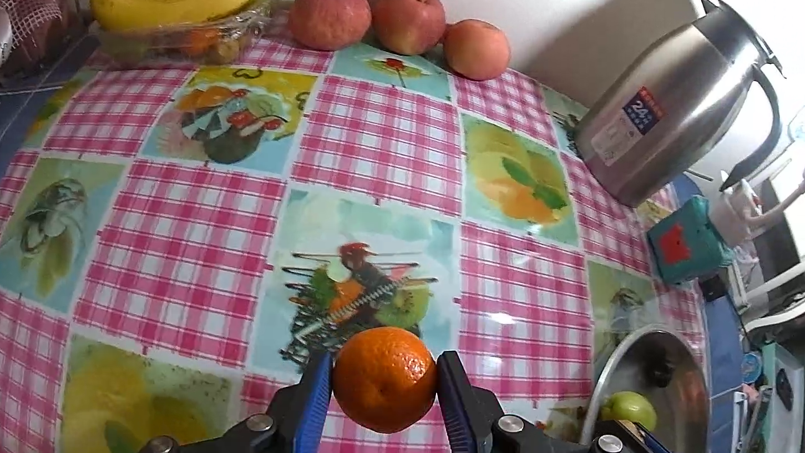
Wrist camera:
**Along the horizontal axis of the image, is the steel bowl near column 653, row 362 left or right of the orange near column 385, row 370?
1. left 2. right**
2

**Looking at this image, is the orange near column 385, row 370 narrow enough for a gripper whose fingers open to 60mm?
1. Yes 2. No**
1

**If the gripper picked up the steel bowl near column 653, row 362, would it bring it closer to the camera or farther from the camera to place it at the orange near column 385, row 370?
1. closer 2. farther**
1

